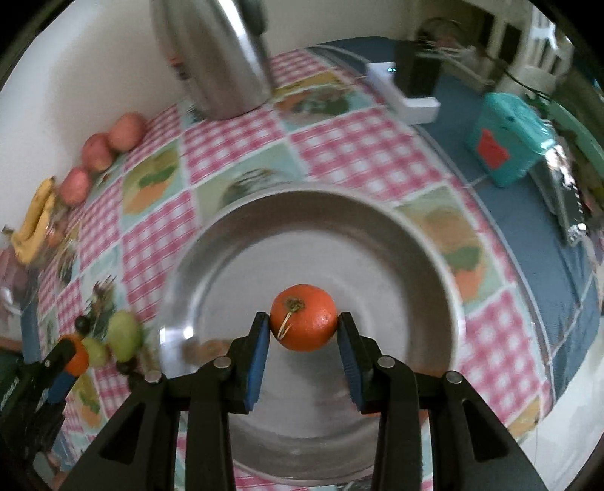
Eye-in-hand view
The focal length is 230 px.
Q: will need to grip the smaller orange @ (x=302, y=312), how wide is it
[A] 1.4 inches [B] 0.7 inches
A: A
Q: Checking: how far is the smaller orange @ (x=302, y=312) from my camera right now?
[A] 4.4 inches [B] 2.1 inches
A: A
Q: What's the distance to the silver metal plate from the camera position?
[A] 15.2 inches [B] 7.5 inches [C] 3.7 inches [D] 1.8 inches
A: B
